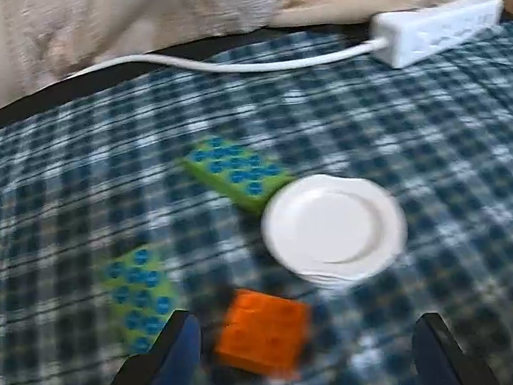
Q1. If the rule is 'grab the white power strip at (439, 28) unless it is closer to the camera than the orange brick at (263, 332)', should the white power strip at (439, 28) be grabbed?
A1. yes

Q2. When rendering a z-buffer whose values increase with distance from the camera, which has the larger value, the white power strip at (439, 28) or the orange brick at (263, 332)?
A2. the white power strip

Q3. Which side edge of the frame is the white power strip at (439, 28) closest to: left or right?
A3. right

Q4. If you numbered the white power strip at (439, 28) and the orange brick at (263, 332) from right to left, which would get number 1: the orange brick at (263, 332) or the white power strip at (439, 28)?
A4. the white power strip

